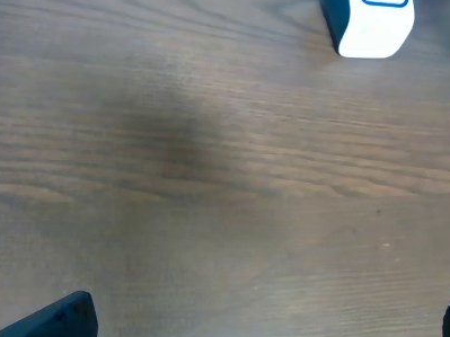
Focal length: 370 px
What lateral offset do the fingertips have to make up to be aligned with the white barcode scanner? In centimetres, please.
11 cm right
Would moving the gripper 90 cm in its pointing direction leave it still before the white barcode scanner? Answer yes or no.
no
